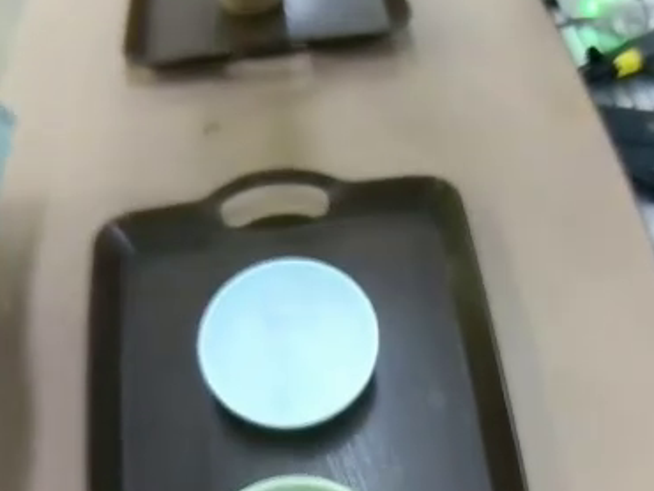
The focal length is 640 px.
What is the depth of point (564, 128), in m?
0.543
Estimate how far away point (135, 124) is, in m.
0.553
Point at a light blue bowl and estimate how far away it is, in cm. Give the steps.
Pixel: (288, 331)
Edges: (198, 344), (377, 344)
Size in pixels = 377 - 198 = 179 px
True size ≈ 11.3 cm
Distance = focal length * true size / size in pixels = 640 * 11.3 / 179 = 40.4 cm
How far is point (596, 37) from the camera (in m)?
0.799
